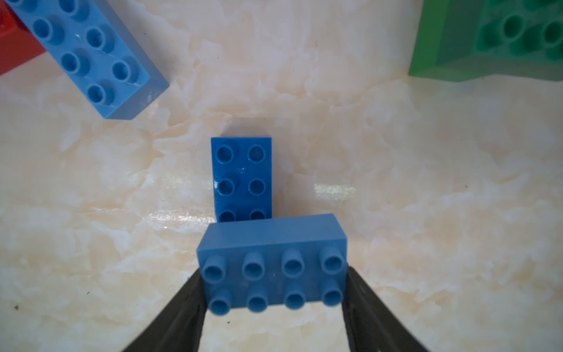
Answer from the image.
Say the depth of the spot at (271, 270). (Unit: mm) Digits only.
83
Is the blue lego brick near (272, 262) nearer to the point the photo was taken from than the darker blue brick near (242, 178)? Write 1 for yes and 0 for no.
1
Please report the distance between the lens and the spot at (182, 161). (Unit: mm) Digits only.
122
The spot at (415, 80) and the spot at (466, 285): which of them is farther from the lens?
spot at (466, 285)
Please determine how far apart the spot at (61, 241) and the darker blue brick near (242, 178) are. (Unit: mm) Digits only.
132
